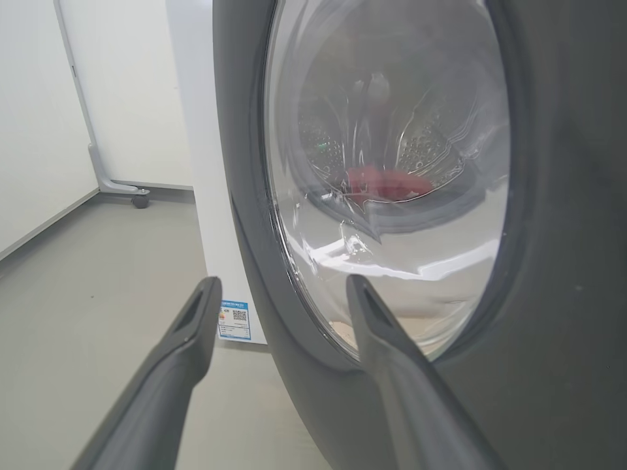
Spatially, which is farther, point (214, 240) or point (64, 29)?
point (64, 29)

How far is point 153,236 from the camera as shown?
929 millimetres

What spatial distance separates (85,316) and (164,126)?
58.7 centimetres

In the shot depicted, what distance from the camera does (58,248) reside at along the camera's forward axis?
85.9 centimetres

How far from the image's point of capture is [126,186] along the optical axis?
1.047m

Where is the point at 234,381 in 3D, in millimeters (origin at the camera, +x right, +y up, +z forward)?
(-140, -261, 559)

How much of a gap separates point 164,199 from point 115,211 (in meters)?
0.169

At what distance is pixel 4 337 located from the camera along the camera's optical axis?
1.942ft

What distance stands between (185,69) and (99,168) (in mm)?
878

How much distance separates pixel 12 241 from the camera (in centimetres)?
78.0

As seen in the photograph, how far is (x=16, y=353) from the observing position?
0.567m

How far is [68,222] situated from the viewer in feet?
3.201

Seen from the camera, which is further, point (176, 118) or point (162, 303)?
point (176, 118)

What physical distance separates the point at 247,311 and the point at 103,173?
0.835 m

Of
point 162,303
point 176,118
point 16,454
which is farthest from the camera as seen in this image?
point 176,118

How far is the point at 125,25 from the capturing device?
786 mm

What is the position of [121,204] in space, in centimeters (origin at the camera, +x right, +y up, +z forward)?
(-69.4, 10.8, 108.6)

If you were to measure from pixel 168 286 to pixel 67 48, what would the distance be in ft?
2.487

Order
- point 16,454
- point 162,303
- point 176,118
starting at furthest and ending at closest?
point 176,118
point 162,303
point 16,454

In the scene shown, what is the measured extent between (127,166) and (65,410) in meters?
0.776

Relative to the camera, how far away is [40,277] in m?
0.752

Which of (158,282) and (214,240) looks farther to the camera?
(158,282)

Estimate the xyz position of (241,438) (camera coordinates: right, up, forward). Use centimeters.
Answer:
(-11.0, -31.2, 48.1)
